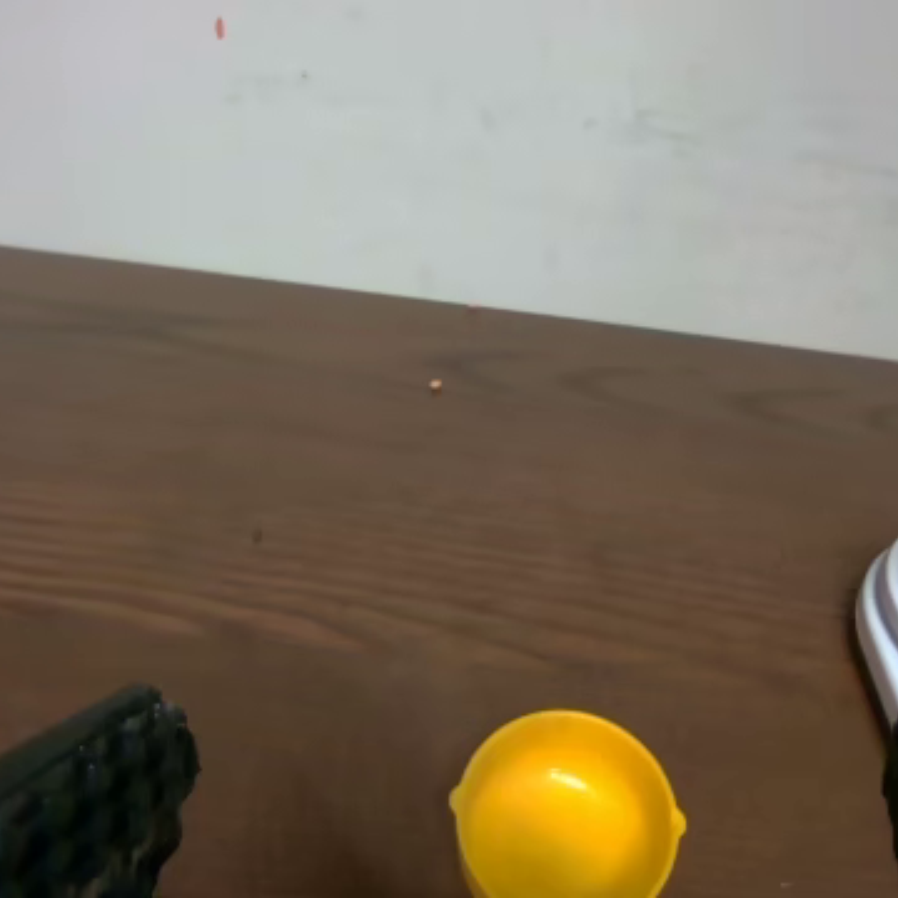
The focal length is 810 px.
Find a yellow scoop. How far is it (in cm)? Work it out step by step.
Position in the image: (572, 821)
Endpoints: (452, 804), (674, 804)
Apparent size = 674 - 452 = 222 px
Physical size: about 6.6 cm
Depth = focal length * physical size / apparent size = 810 * 6.6 / 222 = 24.1 cm
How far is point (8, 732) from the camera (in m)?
0.26
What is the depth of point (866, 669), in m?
0.34
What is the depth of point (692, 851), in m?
0.26
